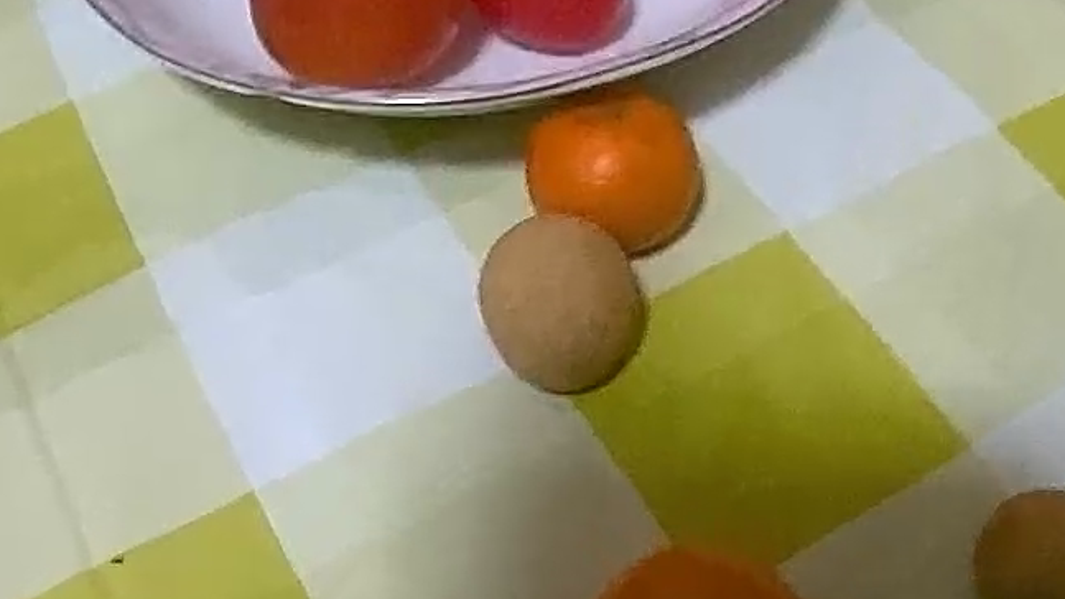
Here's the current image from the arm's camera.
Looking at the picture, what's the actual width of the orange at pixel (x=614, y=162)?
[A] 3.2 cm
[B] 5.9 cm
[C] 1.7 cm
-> A
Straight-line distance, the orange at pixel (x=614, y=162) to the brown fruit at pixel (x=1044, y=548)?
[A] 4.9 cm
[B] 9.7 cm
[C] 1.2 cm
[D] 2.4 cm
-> B
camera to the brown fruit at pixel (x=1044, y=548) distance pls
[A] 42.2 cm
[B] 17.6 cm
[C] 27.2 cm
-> B
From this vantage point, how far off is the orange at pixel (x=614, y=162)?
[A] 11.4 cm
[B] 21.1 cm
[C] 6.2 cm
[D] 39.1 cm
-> B
